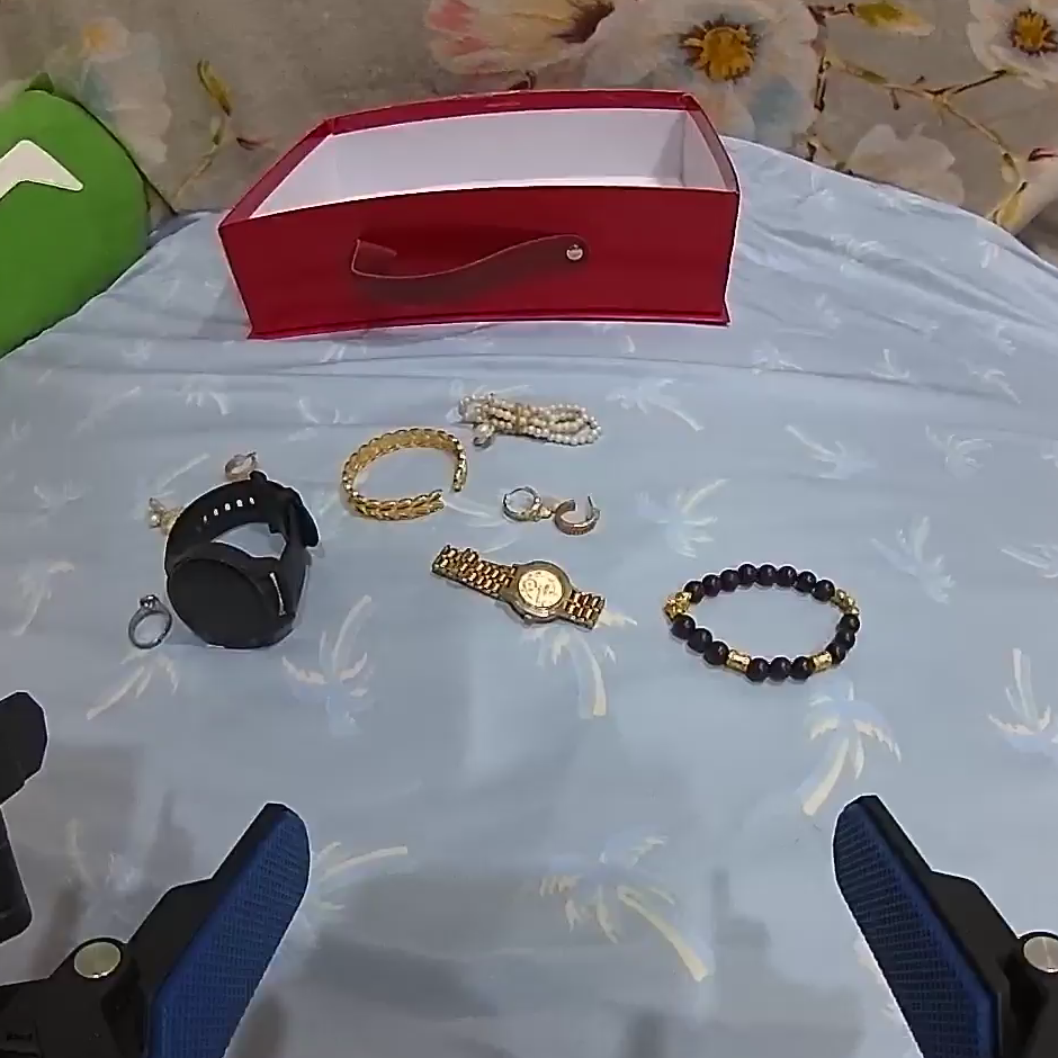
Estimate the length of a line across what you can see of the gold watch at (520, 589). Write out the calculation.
Actual span ≈ 6.5 cm
Edge pixels: (439, 576), (604, 603)
Span in pixels = sqrt((604 - 439)^2 + (603 - 576)^2) = 167 px
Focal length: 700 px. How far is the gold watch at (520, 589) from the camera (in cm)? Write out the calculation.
Distance = focal length * actual span / span in pixels = 700 * 6.5 / 167 = 27.2 cm
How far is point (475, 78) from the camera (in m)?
0.490
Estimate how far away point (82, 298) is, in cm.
50.0
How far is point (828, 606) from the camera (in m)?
0.262
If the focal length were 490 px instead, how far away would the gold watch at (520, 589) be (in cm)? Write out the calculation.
Distance = focal length * actual span / span in pixels = 490 * 6.5 / 167 = 19.1 cm
